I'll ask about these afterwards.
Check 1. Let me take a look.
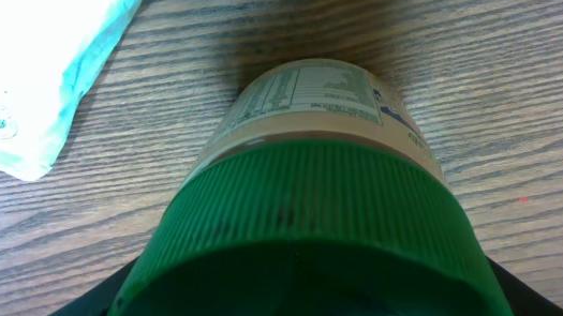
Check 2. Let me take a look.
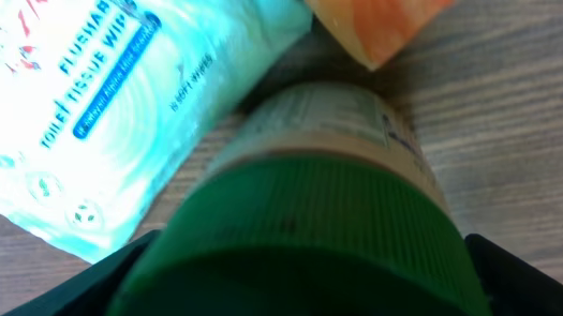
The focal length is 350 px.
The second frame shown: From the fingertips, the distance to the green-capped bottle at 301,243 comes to 0.044m.
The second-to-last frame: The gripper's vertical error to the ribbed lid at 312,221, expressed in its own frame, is 0.038m up.
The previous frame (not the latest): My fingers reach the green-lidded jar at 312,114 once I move 0.001m left, 0.042m up and 0.004m back.
